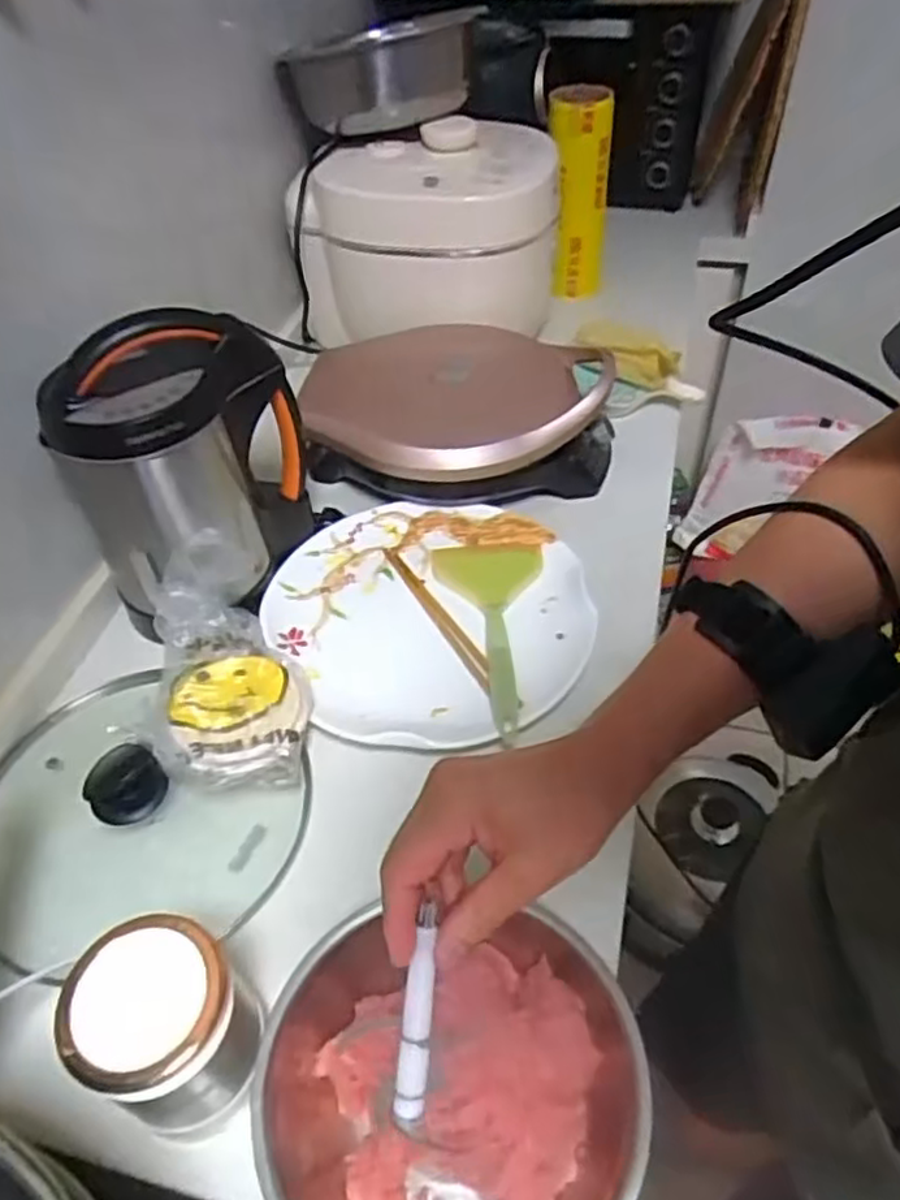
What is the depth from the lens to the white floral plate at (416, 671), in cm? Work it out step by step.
Opposite edges: (260, 625), (598, 625)
Real size across the view ≈ 33.9 cm
Size in pixels = 598 − 260 = 338 px
Focal length ≈ 810 px
Distance = focal length × real size / size in pixels = 810 × 33.9 / 338 = 81.2 cm
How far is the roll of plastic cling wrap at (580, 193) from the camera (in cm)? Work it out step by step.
Opposite edges: (580, 85), (580, 299)
Real size across the view ≈ 33.2 cm
Size in pixels = 299 − 85 = 214 px
Distance = focal length × real size / size in pixels = 810 × 33.2 / 214 = 125.7 cm
